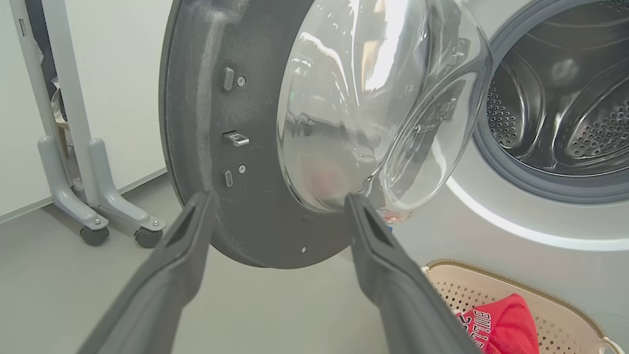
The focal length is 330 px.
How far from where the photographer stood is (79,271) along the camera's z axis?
2.132 feet

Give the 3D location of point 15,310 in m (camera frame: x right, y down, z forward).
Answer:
(-0.550, 0.251, 0.555)

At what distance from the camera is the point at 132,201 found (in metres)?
0.85

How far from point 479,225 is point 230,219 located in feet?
1.60

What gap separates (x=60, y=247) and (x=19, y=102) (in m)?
0.34

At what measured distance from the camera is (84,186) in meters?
0.77

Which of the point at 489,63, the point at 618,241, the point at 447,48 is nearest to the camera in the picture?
the point at 447,48

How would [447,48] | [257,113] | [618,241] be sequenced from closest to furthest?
1. [257,113]
2. [447,48]
3. [618,241]

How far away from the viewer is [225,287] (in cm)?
66.9

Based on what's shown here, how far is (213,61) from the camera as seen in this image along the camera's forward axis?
202mm

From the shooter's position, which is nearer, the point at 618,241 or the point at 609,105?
the point at 618,241

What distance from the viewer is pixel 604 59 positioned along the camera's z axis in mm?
666

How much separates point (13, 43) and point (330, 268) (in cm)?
82.3

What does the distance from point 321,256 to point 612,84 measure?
2.350ft

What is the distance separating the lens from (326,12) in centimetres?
24.7

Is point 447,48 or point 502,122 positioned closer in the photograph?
point 447,48

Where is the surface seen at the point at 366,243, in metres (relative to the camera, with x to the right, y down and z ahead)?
(0.012, 0.015, 0.077)

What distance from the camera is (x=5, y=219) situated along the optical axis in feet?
2.18

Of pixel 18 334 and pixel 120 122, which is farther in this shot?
pixel 120 122

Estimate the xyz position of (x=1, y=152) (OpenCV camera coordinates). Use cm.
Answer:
(-67.6, -4.9, 62.4)

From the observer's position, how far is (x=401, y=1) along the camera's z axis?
267 mm

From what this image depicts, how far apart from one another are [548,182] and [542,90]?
1.061 ft

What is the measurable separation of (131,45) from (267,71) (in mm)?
656
